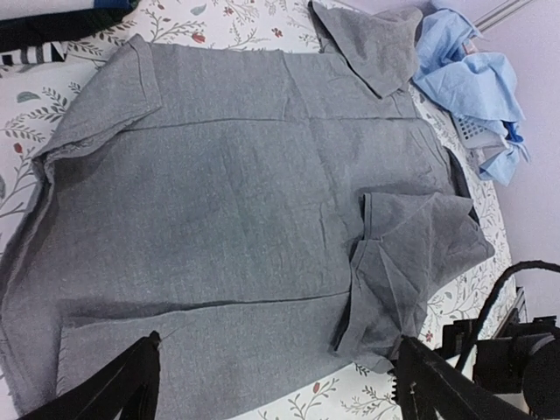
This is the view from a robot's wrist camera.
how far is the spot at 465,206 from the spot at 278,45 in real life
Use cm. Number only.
34.1
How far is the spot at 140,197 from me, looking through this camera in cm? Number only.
21.3
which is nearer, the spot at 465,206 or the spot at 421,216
spot at 421,216
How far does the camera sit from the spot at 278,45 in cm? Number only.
34.1
